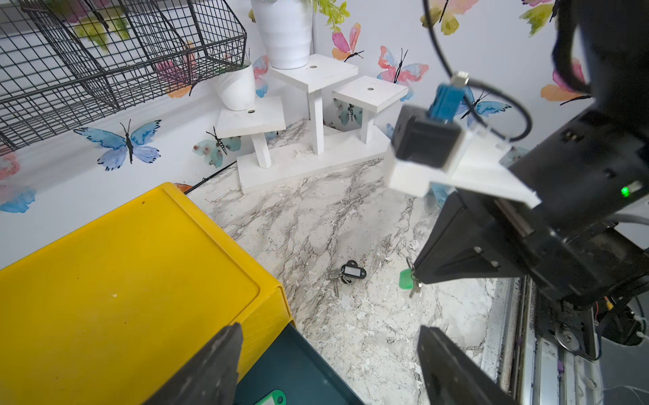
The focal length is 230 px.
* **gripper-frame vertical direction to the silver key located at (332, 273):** Down.
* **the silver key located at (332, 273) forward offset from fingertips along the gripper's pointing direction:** 10.7 inches.
